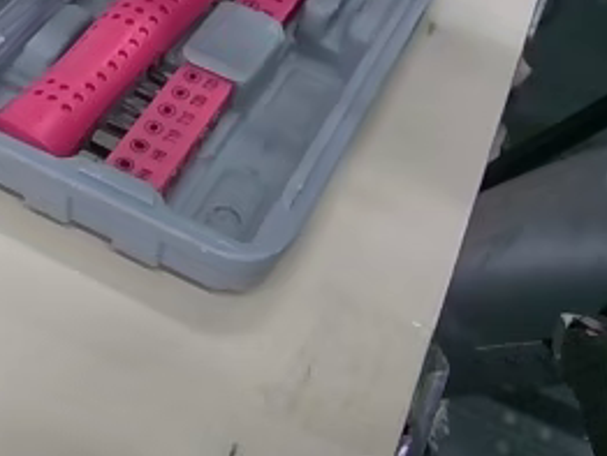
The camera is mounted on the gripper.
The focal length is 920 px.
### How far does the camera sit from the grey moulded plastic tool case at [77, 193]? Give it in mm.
211

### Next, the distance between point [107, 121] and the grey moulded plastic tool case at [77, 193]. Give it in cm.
3.3

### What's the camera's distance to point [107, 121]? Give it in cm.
23.7

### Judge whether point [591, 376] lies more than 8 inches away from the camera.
No.

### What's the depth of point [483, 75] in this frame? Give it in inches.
12.1

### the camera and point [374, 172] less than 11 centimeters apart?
No.

